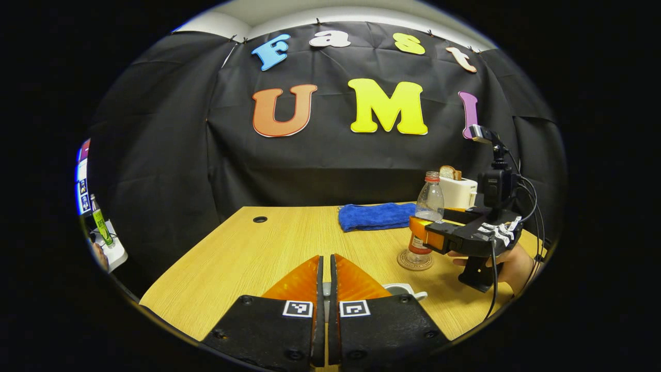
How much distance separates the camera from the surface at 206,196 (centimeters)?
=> Looks like 61.5 cm.
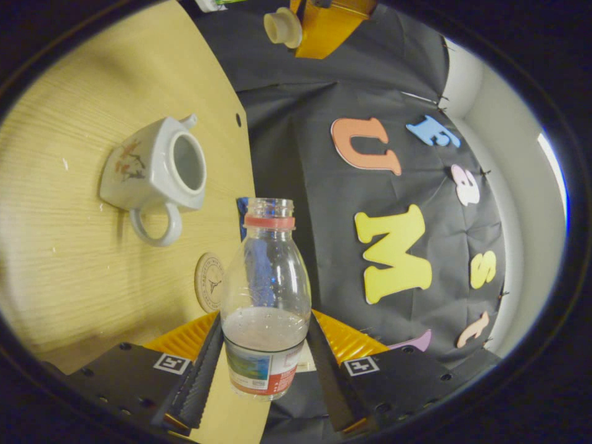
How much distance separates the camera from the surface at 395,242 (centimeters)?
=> Looks like 66.9 cm.
